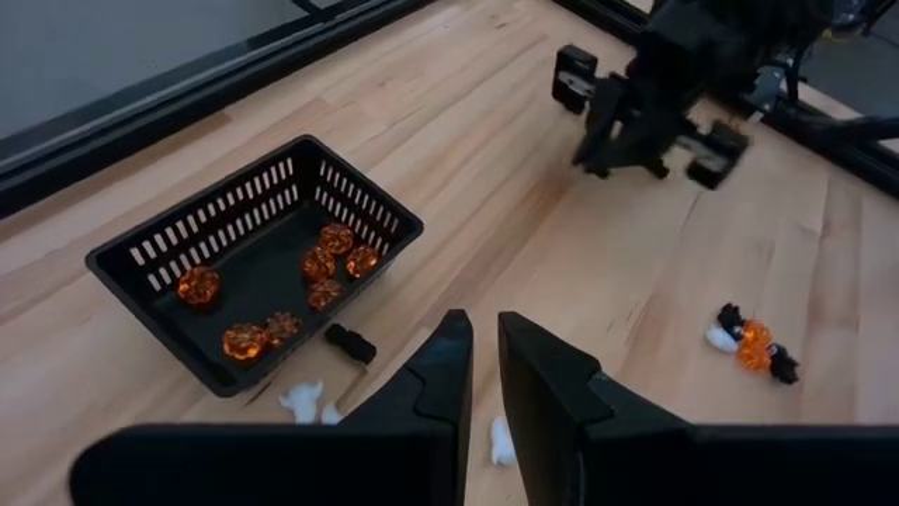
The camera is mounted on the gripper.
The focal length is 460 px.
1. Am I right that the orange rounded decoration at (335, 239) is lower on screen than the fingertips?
No.
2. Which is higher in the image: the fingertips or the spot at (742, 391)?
The fingertips.
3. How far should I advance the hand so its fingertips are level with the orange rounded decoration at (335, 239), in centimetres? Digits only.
22
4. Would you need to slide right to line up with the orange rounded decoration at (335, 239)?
No.
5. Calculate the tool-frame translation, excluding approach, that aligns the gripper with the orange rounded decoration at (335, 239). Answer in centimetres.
left: 10 / down: 5
